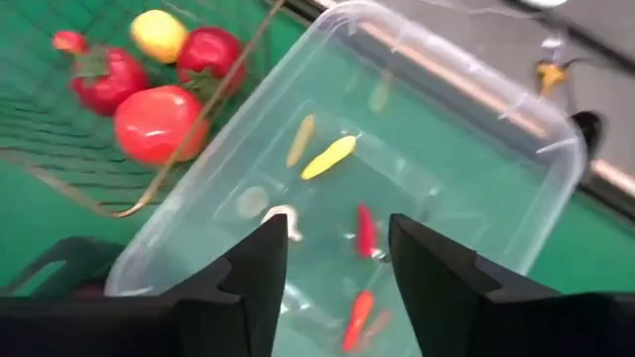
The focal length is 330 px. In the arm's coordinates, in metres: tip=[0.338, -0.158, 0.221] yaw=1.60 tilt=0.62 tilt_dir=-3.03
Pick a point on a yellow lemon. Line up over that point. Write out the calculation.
Yellow lemon: pixel (158, 34)
Spot straight below the gripper: (339, 253)
Gap right in the picture ≈ -0.185 m
Gap up in the picture ≈ 0.218 m
Picture right, in the arm's axes = (cos(yaw), sin(yaw)) = (cos(1.60), sin(1.60)) = (-0.029, 1.000)
Picture up, in the arm's axes = (-sin(yaw), cos(yaw)) = (-1.000, -0.029)
Move = gap right * picture right + gap up * picture up = -0.185 * (-0.029, 1.000) + 0.218 * (-1.000, -0.029) = (-0.213, -0.191) m
New position = tip + move = (0.338, -0.158) + (-0.213, -0.191) = (0.125, -0.349) m
Distance to move = sqrt((-0.213)^2 + (-0.191)^2) = 0.286 m
Lined up to begin with (within 0.02 m)? 0.286 >= 0.02, so no
